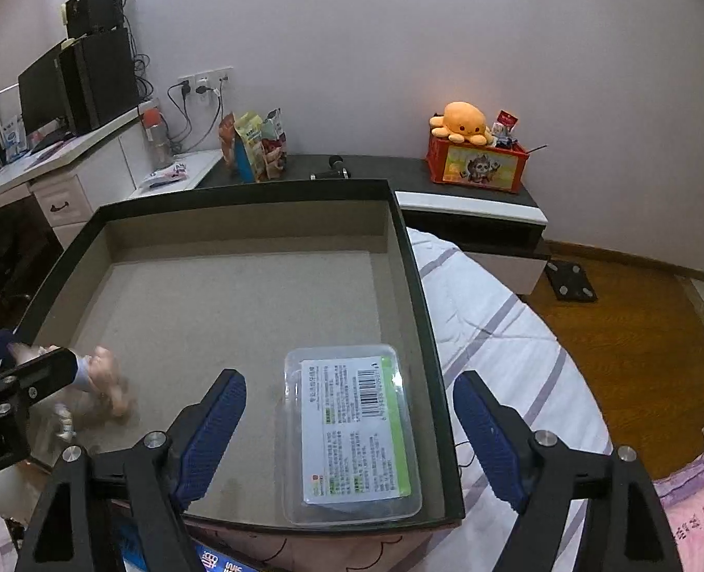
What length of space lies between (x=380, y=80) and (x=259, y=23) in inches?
19.10

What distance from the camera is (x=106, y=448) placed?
5.30 inches

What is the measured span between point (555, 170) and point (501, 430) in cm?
142.5

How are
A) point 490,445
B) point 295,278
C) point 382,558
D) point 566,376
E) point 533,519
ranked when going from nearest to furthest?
point 533,519 < point 490,445 < point 382,558 < point 566,376 < point 295,278

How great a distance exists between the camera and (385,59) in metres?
0.891

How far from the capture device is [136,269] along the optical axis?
0.812 feet

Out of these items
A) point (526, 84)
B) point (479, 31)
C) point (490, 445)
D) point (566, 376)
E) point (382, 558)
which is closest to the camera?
point (490, 445)

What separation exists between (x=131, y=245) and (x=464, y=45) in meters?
1.138

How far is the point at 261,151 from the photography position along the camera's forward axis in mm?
954

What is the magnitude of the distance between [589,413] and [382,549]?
0.510 ft

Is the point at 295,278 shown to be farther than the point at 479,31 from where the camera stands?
No

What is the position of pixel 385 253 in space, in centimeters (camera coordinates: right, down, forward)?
(2.7, -2.6, 25.5)

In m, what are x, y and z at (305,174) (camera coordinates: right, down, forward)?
(-0.153, -0.372, 1.017)

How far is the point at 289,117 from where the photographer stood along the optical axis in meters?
1.059

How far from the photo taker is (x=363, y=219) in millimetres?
259

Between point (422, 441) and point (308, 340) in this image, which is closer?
point (422, 441)

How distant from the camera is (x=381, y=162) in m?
1.101

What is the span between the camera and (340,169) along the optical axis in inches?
39.25

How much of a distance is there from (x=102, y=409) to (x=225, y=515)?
107mm

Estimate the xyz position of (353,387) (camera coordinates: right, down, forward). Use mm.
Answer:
(1, 47, 144)

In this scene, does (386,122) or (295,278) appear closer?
(295,278)

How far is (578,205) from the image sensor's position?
3.926ft

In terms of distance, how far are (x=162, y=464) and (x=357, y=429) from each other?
88 millimetres
